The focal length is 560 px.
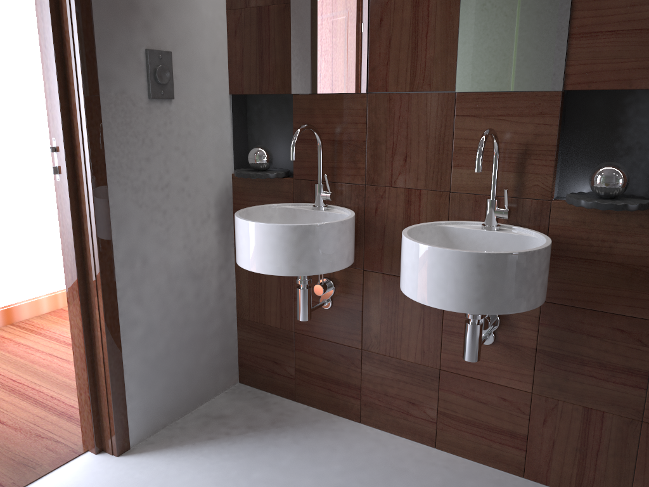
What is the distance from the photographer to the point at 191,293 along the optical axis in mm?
2229

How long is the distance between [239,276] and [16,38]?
6.35ft

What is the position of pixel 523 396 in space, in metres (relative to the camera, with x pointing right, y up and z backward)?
(0.66, -0.50, -1.85)

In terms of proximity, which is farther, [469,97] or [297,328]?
[297,328]

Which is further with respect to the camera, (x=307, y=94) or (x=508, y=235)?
(x=307, y=94)

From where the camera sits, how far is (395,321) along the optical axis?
206cm

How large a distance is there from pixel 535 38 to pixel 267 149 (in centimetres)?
104

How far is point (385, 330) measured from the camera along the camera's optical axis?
6.85 ft

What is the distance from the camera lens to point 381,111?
75.8 inches

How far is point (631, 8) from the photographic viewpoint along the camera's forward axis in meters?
1.49

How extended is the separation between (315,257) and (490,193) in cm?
58

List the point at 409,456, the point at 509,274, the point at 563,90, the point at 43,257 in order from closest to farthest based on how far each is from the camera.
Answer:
the point at 509,274 < the point at 563,90 < the point at 409,456 < the point at 43,257

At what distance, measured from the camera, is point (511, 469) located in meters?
1.93

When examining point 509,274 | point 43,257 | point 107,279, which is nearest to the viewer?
point 509,274

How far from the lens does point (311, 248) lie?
1.77m

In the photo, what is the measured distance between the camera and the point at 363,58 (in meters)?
1.92

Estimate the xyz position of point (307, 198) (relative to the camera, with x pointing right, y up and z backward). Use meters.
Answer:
(-0.07, 0.17, -2.16)

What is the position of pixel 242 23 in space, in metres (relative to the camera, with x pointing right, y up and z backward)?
(-0.32, 0.84, -2.16)

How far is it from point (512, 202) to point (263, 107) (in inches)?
43.5

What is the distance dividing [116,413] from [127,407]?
0.05 metres

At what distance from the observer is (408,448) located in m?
2.08

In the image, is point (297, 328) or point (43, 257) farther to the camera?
point (43, 257)

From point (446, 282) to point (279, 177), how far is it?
934mm
